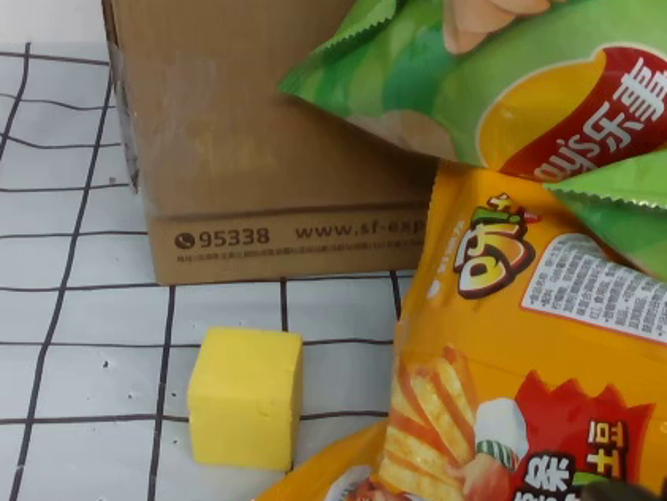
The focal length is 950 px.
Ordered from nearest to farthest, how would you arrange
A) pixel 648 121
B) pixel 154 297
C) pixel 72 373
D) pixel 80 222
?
1. pixel 648 121
2. pixel 72 373
3. pixel 154 297
4. pixel 80 222

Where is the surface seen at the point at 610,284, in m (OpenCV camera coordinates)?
(0.071, 0.009, 0.253)

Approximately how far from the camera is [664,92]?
278 mm

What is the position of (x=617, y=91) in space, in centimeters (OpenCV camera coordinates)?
(8.0, -4.5, 28.1)

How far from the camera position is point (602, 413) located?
24.6 cm

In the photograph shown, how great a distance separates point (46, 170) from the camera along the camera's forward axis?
0.501 m

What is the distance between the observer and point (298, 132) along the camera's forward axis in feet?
1.225

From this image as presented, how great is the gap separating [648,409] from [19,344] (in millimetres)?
260

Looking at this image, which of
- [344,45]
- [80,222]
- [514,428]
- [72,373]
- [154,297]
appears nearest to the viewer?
[514,428]

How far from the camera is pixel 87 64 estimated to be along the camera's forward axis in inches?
22.95

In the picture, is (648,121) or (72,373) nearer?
(648,121)

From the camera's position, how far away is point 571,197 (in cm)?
29.0

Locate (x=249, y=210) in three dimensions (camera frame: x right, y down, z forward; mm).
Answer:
(-35, -17, 396)

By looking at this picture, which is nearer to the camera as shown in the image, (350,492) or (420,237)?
(350,492)

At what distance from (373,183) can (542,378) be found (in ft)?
0.513

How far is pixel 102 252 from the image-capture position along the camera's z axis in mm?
445

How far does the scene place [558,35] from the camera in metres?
0.279

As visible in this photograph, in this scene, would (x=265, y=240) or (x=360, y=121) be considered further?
(x=265, y=240)

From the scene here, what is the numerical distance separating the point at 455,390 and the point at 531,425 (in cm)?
2.5

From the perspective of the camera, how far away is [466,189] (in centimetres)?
31.8

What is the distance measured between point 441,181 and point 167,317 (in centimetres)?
14.0

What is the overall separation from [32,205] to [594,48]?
0.301m

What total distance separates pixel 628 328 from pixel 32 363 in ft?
0.798
